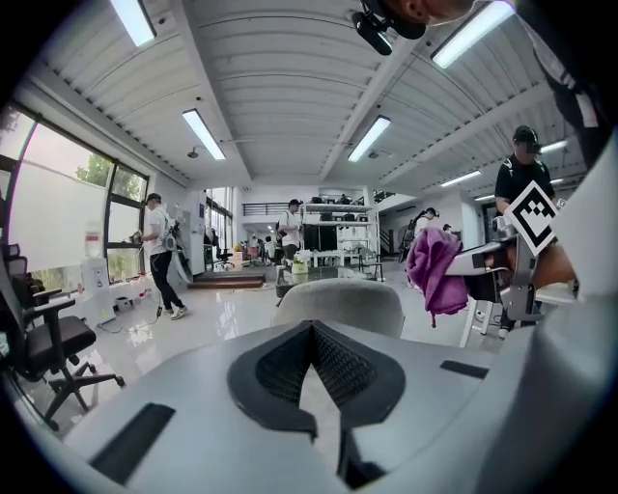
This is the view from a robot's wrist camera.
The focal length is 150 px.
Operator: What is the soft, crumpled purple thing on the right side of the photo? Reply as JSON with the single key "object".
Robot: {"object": "cloth"}
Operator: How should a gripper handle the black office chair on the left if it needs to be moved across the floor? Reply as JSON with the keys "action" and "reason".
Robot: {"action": "hold it by the armrest or backrest and roll it slowly", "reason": "it stands on a wheeled base, so it can roll rather than be lifted"}
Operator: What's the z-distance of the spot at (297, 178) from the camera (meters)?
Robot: 3.89 m
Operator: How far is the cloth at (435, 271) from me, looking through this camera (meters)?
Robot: 0.18 m
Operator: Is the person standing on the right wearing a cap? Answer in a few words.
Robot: Yes, a dark cap.
